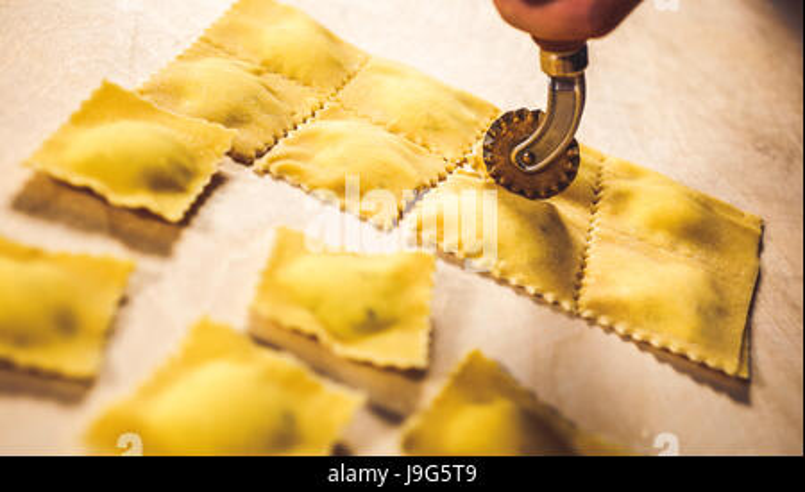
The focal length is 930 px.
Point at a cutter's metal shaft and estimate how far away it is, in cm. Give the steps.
Location: (557, 111)
Edge pixels: (535, 170), (585, 45)
Span in pixels = √((585 − 535)² + (170 − 45)²) = 135 px
Physical span ≈ 4.2 cm
Depth = focal length × physical span / span in pixels = 930 × 4.2 / 135 = 28.9 cm
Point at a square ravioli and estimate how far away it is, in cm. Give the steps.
Location: (229, 403)
Edge pixels: (93, 421), (362, 399)
Span in pixels = √((362 − 93)² + (421 − 399)²) = 270 px
Physical span ≈ 6.9 cm
Depth = focal length × physical span / span in pixels = 930 × 6.9 / 270 = 23.8 cm
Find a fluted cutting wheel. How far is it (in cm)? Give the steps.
Location: (517, 176)
Edge pixels: (491, 127), (564, 188)
Span in pixels = √((564 − 491)² + (188 − 127)²) = 95 px
Physical span ≈ 3.1 cm
Depth = focal length × physical span / span in pixels = 930 × 3.1 / 95 = 30.3 cm
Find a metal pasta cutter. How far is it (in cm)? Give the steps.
Location: (541, 135)
Edge pixels: (514, 192), (582, 45)
Span in pixels = √((582 − 514)² + (192 − 45)²) = 162 px
Physical span ≈ 5.2 cm
Depth = focal length × physical span / span in pixels = 930 × 5.2 / 162 = 29.9 cm
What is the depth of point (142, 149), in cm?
27.7
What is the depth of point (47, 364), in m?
0.237
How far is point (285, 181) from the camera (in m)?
0.299
